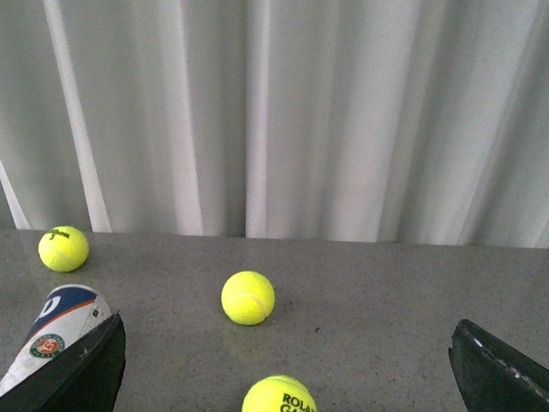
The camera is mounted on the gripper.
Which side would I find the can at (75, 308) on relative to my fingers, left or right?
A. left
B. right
A. left

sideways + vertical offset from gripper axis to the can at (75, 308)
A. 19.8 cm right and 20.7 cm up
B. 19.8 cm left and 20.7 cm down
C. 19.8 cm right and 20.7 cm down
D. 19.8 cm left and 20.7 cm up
B. 19.8 cm left and 20.7 cm down

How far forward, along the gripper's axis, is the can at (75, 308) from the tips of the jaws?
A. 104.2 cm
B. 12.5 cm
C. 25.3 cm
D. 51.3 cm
C. 25.3 cm

